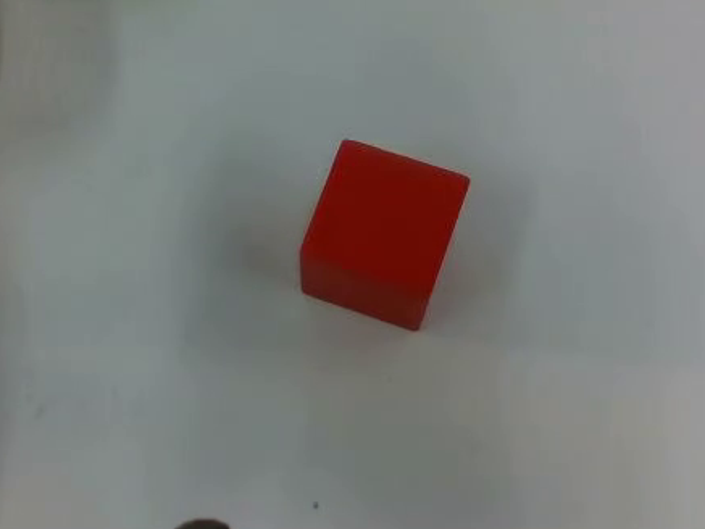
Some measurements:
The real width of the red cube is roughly 1.9 inches.
